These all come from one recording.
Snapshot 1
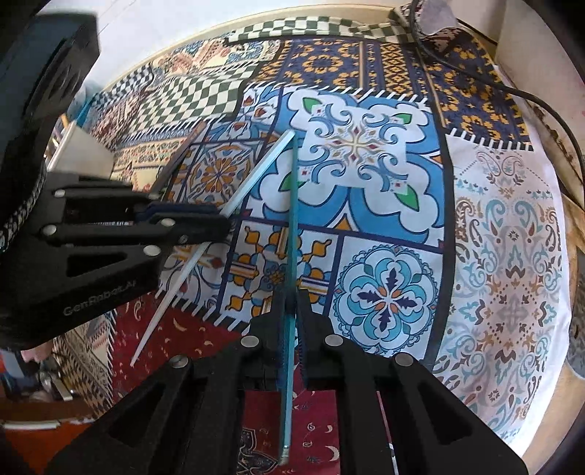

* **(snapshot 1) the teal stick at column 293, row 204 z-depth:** 14 centimetres
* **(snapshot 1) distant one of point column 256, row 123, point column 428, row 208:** point column 256, row 123
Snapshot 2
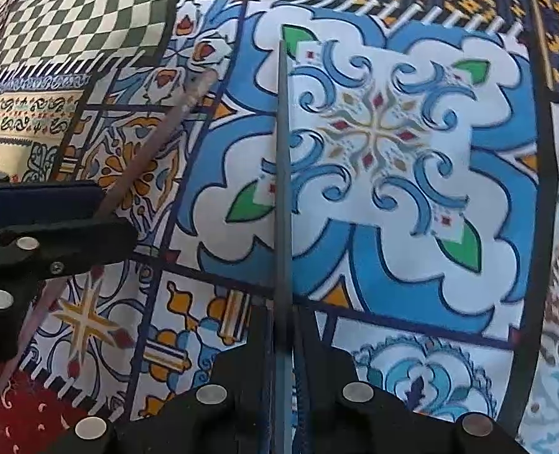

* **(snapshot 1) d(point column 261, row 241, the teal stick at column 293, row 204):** 3 centimetres
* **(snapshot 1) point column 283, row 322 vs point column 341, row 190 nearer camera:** point column 283, row 322
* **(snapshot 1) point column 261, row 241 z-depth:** 14 centimetres
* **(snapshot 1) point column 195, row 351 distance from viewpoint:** 13 centimetres
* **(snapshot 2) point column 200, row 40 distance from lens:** 17 centimetres
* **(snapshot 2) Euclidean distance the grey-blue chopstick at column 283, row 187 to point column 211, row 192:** 3 centimetres
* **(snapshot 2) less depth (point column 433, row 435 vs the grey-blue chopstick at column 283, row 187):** point column 433, row 435
